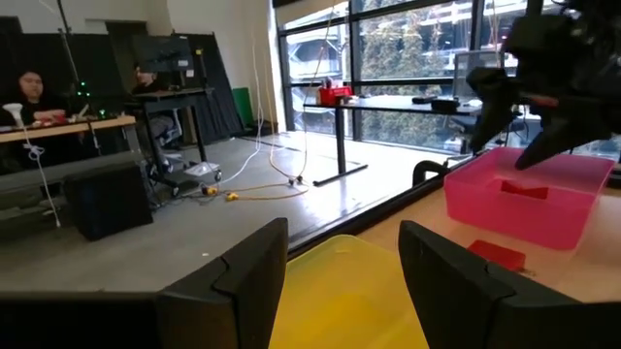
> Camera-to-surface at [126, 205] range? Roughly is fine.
241 centimetres
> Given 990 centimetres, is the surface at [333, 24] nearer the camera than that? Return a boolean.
True
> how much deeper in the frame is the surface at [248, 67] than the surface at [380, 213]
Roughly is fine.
445 centimetres
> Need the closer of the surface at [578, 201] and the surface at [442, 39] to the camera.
The surface at [578, 201]
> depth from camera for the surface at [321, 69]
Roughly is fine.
440 centimetres
